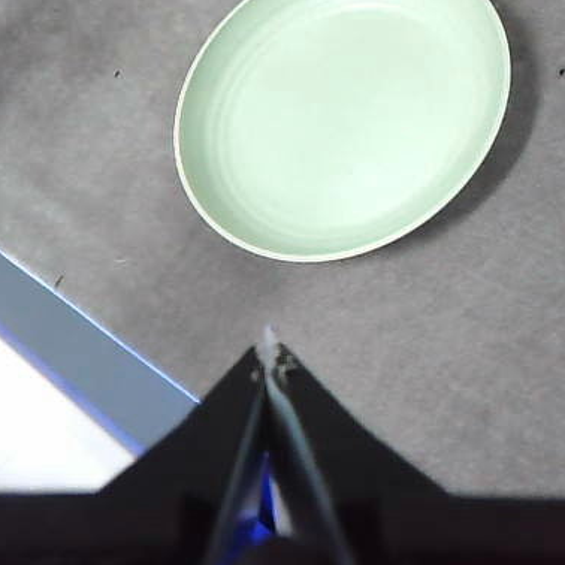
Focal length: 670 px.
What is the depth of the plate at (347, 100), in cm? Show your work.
Physical size ≈ 19.5 cm
Opposite edges: (191, 201), (493, 9)
Apparent size = √((493 − 191)² + (201 − 9)²) = 358 px
Distance = focal length × physical size / apparent size = 670 × 19.5 / 358 = 36.5 cm
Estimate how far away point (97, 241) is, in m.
0.444
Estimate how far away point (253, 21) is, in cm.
43.0
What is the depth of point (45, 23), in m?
0.540
